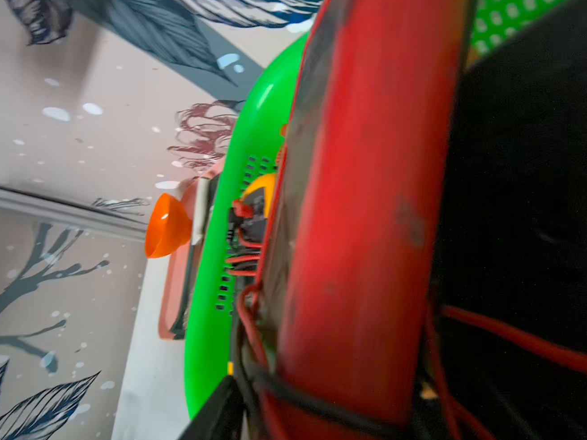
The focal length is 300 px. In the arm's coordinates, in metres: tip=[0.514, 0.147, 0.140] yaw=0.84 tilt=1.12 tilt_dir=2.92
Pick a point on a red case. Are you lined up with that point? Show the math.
Red case: at (368, 184)
Spot straight below the gripper: (313, 389)
Error right in the image ≈ 0.044 m
Error up in the image ≈ 0.041 m
Image right, in the arm's axes = (cos(yaw), sin(yaw)) = (cos(0.84), sin(0.84)) = (0.667, 0.745)
Image up, in the arm's axes = (-sin(yaw), cos(yaw)) = (-0.745, 0.667)
Move = error right · image right + error up · image up = 0.044 · (0.667, 0.745) + 0.041 · (-0.745, 0.667) = (-0.001, 0.060) m
Target = tip + move = (0.514, 0.147) + (-0.001, 0.060) = (0.513, 0.207) m
Distance to move = √((-0.001)² + 0.060²) = 0.060 m
Lined up (within 0.02 m)? 0.060 ≥ 0.02, so no
